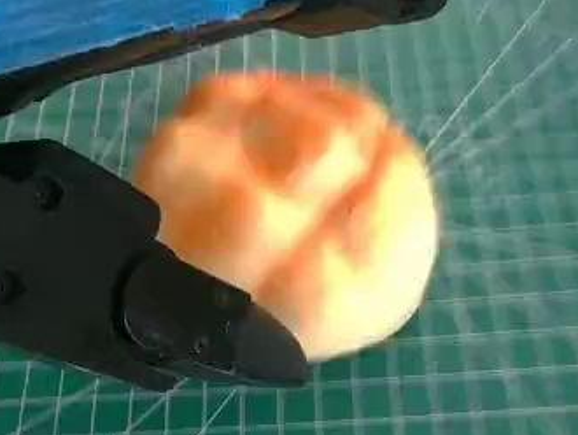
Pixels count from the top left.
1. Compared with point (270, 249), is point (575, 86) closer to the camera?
no
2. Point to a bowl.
no bowl in view
